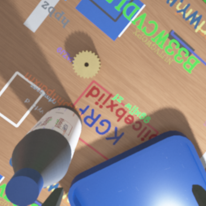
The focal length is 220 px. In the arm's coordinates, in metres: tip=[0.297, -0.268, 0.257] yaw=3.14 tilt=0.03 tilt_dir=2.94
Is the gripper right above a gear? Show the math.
Gear: pixel (82, 66)
Spot straight below the gripper: (115, 87)
Gap right in the picture ≈ -0.051 m
Gap up in the picture ≈ 0.037 m
Picture right, in the arm's axes = (cos(yaw), sin(yaw)) = (cos(3.14), sin(3.14)) = (-1.000, 0.002)
Picture up, in the arm's axes = (-sin(yaw), cos(yaw)) = (-0.002, -1.000)
Move = gap right × picture right + gap up × picture up = -0.051 × (-1.000, 0.002) + 0.037 × (-0.002, -1.000) = (0.051, -0.037) m
Goal = tip + move = (0.297, -0.268) + (0.051, -0.037) = (0.348, -0.305) m
Distance to move = √(0.051² + (-0.037)²) = 0.063 m
Lined up (within 0.02 m)? 0.063 ≥ 0.02, so no
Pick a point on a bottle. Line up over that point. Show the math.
Bottle: pixel (43, 154)
Spot straight below the gripper: (115, 87)
Gap right in the picture ≈ -0.078 m
Gap up in the picture ≈ -0.043 m
Picture right, in the arm's axes = (cos(yaw), sin(yaw)) = (cos(3.14), sin(3.14)) = (-1.000, 0.002)
Picture up, in the arm's axes = (-sin(yaw), cos(yaw)) = (-0.002, -1.000)
Move = gap right × picture right + gap up × picture up = -0.078 × (-1.000, 0.002) + (-0.043) × (-0.002, -1.000) = (0.078, 0.043) m
Goal = tip + move = (0.297, -0.268) + (0.078, 0.043) = (0.375, -0.225) m
Distance to move = √(0.078² + 0.043²) = 0.089 m
Already lined up (within 0.02 m)? 0.089 ≥ 0.02, so no
